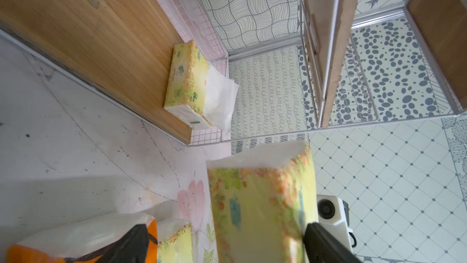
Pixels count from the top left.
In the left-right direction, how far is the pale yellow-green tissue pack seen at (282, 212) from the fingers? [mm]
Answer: I'd say 25mm to the right.
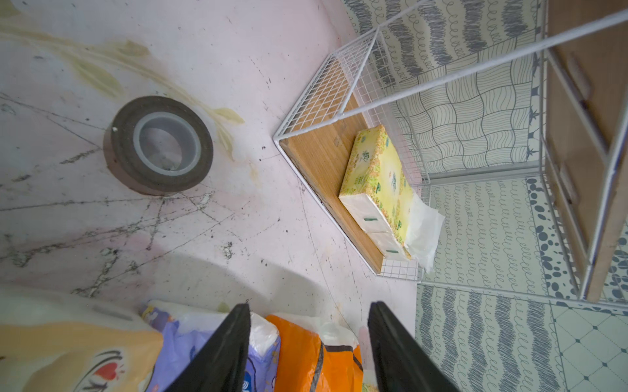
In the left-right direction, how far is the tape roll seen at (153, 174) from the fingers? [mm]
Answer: I'd say 93mm to the left.
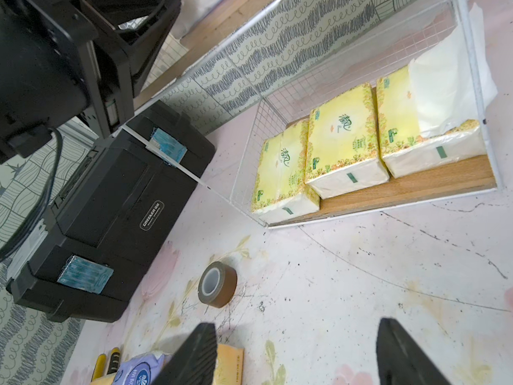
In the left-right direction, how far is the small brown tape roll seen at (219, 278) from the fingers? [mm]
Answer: I'd say 109mm to the left.
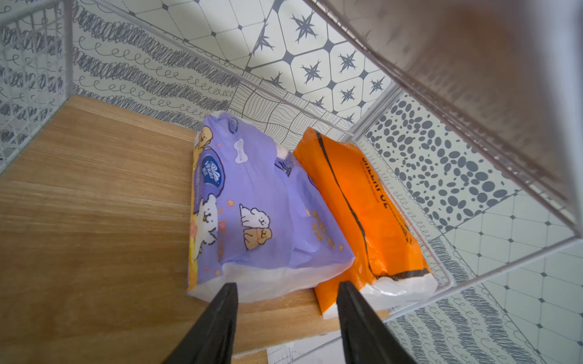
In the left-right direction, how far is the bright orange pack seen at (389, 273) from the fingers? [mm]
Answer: I'd say 69mm to the right.
